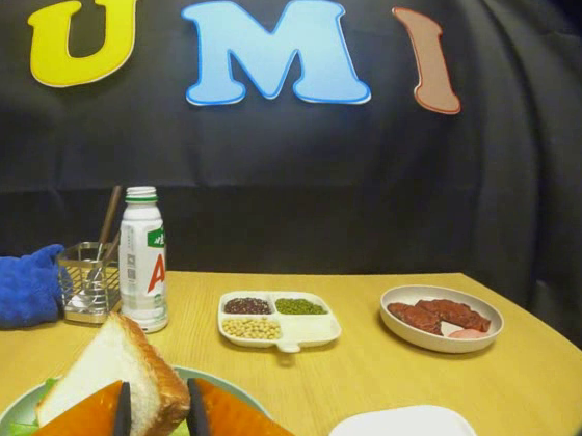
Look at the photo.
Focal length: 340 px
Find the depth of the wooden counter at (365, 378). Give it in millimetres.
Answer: 329 mm
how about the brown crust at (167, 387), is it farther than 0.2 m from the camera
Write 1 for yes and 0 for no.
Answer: 0
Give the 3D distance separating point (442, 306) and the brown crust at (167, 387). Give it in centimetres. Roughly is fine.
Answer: 50 cm
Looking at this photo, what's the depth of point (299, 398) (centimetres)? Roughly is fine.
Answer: 29 cm
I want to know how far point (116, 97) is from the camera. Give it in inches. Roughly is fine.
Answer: 23 in
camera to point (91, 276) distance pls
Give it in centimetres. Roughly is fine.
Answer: 38 cm
